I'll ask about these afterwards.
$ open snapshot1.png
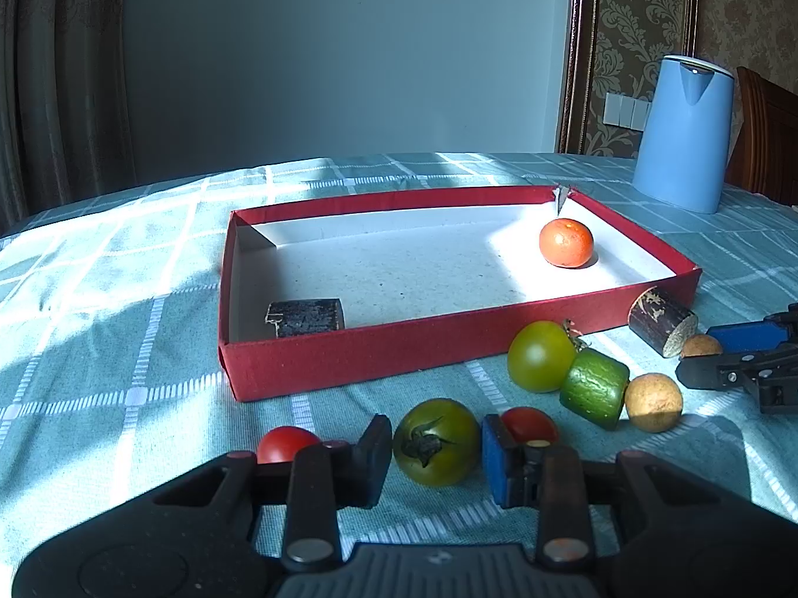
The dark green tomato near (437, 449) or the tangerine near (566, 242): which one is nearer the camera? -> dark green tomato
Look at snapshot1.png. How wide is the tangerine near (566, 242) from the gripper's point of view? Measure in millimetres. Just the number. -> 44
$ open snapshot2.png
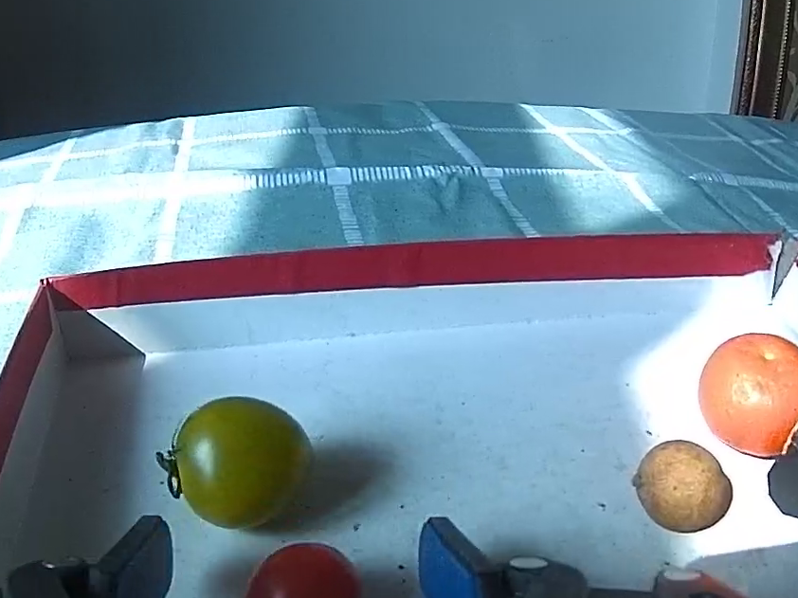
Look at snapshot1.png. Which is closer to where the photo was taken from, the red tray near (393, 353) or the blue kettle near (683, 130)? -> red tray
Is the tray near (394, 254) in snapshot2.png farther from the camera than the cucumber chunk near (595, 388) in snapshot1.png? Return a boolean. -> true
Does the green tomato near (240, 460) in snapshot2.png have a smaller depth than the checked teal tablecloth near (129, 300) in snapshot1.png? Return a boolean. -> true
